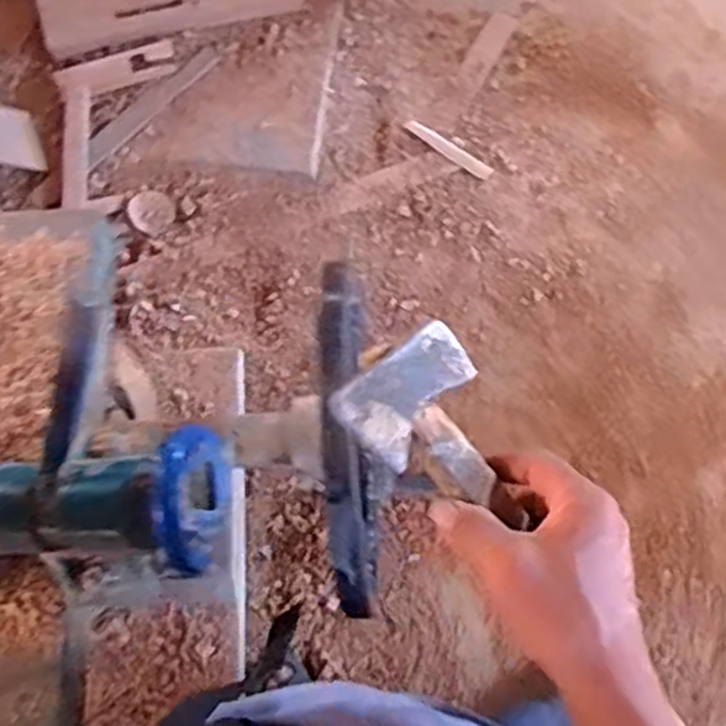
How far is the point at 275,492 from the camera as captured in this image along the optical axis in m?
1.461

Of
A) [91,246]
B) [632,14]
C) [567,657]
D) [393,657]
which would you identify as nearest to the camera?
[567,657]

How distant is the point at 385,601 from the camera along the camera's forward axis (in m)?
1.424

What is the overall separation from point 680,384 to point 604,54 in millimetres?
734

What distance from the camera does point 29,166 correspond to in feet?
5.386

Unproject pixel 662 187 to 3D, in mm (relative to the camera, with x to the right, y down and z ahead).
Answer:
(590, -346, 1601)

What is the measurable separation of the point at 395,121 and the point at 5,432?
1169mm

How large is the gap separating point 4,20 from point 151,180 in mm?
531

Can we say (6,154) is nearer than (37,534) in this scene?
No

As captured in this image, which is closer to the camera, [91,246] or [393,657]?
[91,246]

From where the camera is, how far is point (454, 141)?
5.398 feet

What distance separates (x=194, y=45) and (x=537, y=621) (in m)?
1.533

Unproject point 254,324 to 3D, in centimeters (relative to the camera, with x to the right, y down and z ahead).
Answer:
(-20.0, -7.3, 155.0)

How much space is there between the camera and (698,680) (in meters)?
1.370

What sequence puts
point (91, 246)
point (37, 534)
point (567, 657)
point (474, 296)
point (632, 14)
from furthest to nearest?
point (632, 14) → point (474, 296) → point (91, 246) → point (37, 534) → point (567, 657)

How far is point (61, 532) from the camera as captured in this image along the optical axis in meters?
0.565

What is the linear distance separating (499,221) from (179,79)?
2.309ft

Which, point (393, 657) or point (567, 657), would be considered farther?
point (393, 657)

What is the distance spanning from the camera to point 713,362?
1.491 meters

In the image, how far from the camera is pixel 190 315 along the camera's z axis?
1.543 m

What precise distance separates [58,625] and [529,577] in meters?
0.391

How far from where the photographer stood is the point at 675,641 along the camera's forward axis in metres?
1.391

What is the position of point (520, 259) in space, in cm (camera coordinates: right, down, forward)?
(30.3, -19.8, 157.9)
